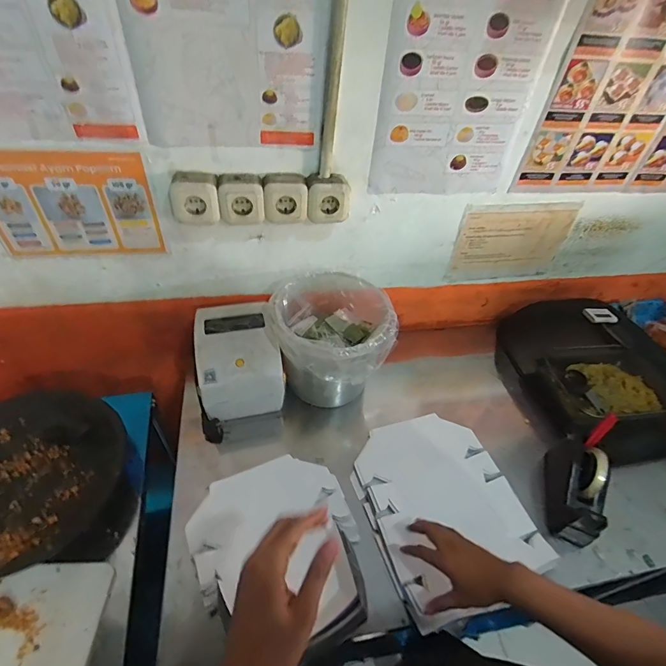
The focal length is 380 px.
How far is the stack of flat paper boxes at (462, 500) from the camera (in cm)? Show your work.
Endpoints: (407, 420), (497, 609)
Physical size ~ 41.6 cm
Apparent size = sqrt((497 - 407)**2 + (609 - 420)**2) = 209 px
Distance = focal length * physical size / apparent size = 380 * 41.6 / 209 = 75.6 cm
